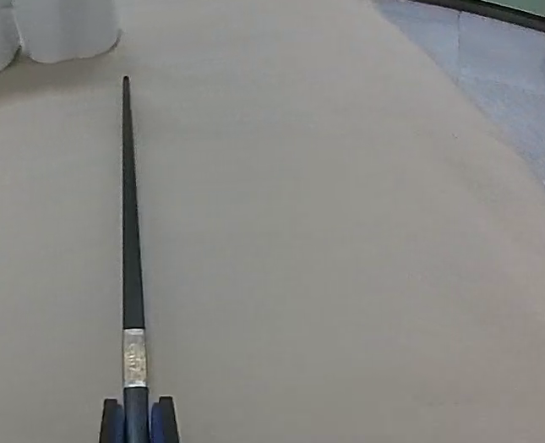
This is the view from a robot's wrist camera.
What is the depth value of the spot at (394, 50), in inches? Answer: Estimated at 12.3 inches.
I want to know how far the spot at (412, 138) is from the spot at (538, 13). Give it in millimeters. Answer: Somewhere around 2063 millimeters.
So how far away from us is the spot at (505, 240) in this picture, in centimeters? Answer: Close to 18.5 centimeters.
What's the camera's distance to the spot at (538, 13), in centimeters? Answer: 180.4 centimeters, roughly.
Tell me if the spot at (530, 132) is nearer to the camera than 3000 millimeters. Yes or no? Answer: yes
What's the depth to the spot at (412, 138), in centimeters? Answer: The spot at (412, 138) sits about 23.4 centimeters away.
